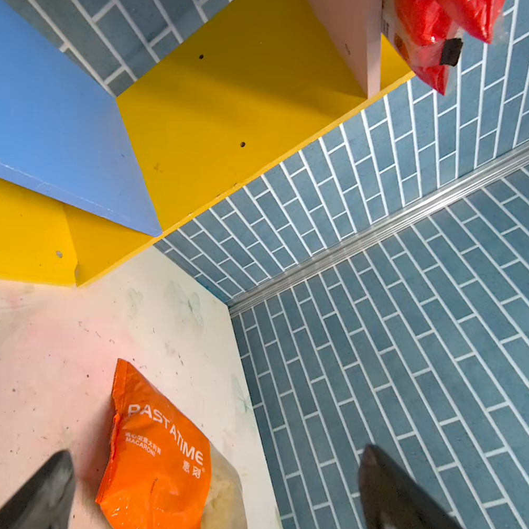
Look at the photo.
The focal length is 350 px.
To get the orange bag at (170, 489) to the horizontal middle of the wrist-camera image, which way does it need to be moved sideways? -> right
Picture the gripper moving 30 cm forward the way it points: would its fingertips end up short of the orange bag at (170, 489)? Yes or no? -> no
